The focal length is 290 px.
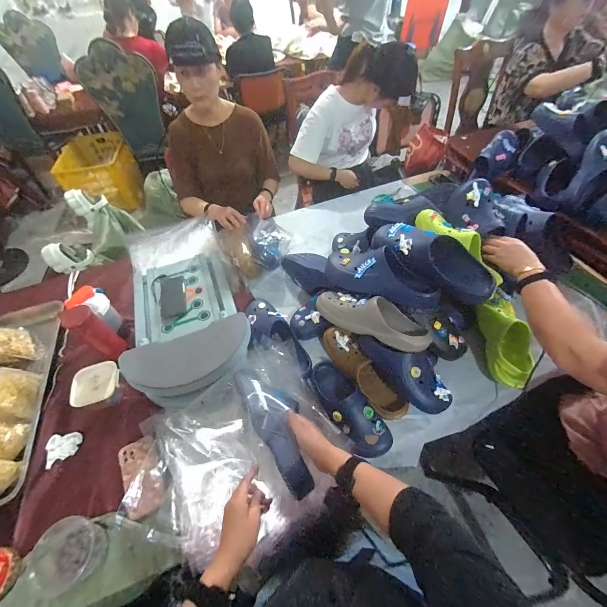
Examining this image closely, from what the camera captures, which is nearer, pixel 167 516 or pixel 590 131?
pixel 167 516

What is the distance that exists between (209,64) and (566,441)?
4.882 ft

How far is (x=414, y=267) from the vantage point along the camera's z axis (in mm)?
692

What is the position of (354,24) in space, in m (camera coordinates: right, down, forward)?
(0.299, -1.646, 1.719)

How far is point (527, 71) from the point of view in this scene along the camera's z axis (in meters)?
1.212

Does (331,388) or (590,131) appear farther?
(590,131)

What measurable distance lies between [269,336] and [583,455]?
80.5 centimetres

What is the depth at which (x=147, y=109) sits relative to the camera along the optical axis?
177.5 cm

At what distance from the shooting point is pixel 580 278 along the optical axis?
2.806ft

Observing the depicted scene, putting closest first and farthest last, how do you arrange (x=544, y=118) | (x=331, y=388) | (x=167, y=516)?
(x=167, y=516)
(x=331, y=388)
(x=544, y=118)

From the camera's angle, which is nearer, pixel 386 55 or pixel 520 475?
pixel 520 475

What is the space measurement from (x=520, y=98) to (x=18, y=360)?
2119mm

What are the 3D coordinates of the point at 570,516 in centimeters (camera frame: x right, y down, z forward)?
(68.0, 54.3, 74.3)

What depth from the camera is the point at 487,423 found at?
1017 millimetres

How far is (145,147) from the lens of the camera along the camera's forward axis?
1.952 m

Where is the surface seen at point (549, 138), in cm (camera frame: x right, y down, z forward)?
(83.5, -56.2, 99.0)

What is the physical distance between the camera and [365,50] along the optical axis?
3.365ft

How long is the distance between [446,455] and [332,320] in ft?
2.677

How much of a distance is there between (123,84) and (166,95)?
37.5 centimetres

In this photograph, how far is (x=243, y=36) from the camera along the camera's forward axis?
6.289 ft

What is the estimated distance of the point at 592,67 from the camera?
1059mm

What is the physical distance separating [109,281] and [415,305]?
101.1 cm

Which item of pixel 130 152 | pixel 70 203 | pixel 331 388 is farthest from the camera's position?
pixel 130 152
